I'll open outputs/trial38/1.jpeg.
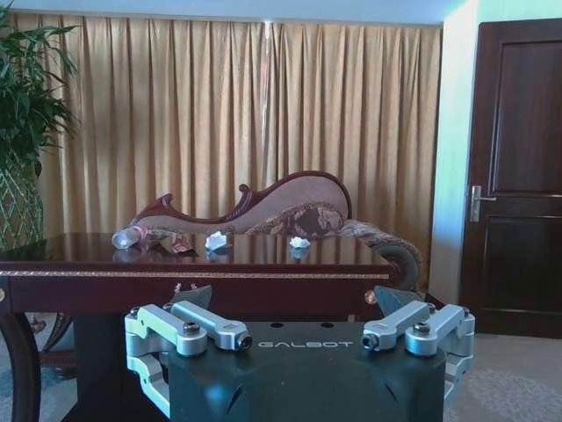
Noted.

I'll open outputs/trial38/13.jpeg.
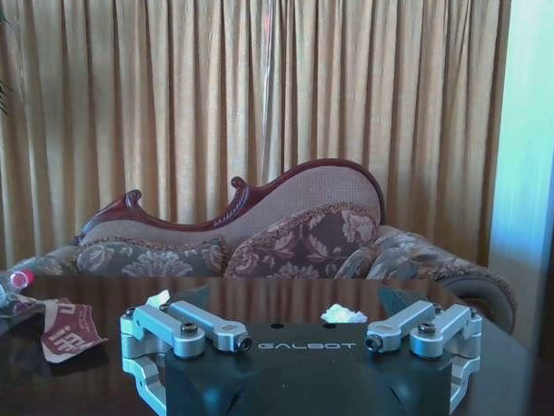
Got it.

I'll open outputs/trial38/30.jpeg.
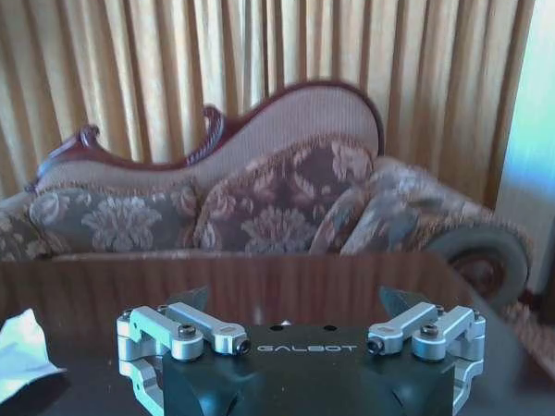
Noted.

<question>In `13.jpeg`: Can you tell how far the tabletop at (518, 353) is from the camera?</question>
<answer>About 0.49m from the camera.</answer>
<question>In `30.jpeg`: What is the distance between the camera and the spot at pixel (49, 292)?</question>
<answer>Looks like 0.50m.</answer>
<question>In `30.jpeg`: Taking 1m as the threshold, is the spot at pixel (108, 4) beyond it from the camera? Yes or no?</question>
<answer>yes</answer>
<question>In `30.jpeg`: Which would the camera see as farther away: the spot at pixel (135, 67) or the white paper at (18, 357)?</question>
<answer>The spot at pixel (135, 67) is the farther one.</answer>
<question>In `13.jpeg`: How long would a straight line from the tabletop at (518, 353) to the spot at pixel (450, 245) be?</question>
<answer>approx 2.31m</answer>
